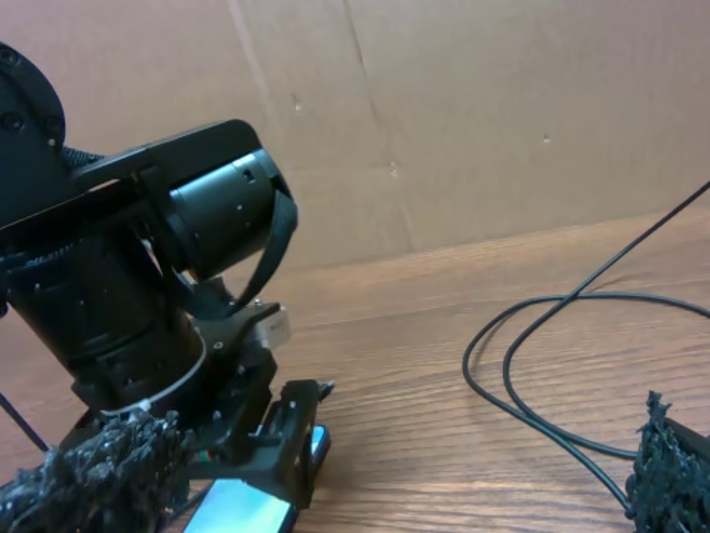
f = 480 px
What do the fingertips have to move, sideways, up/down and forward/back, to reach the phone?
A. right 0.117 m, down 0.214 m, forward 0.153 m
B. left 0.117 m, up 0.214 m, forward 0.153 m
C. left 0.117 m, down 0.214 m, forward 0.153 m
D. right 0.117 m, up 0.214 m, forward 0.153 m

C

